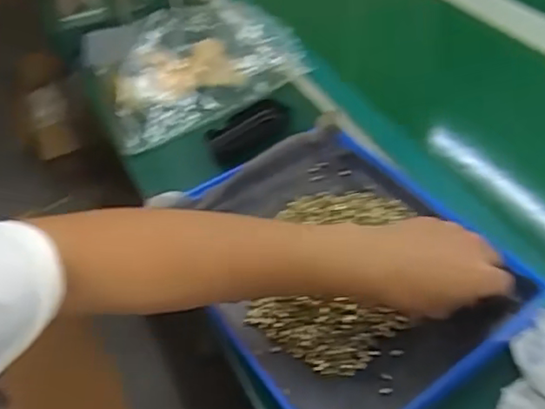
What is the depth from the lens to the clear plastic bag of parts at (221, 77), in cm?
77.1
